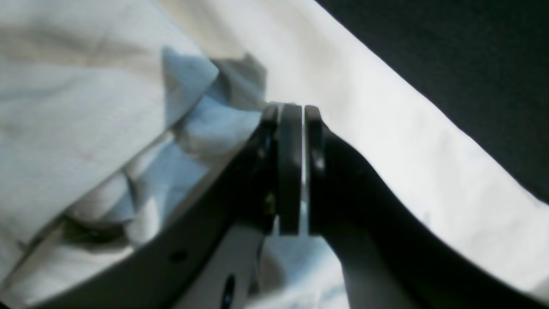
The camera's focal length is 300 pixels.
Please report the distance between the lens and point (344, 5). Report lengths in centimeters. approximately 12.4 centimeters
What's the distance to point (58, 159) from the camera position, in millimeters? approximately 118 millimeters
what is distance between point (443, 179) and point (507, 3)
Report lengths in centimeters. approximately 8.5 centimeters
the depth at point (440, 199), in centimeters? approximately 15.2 centimeters
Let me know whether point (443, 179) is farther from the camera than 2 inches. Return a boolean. true
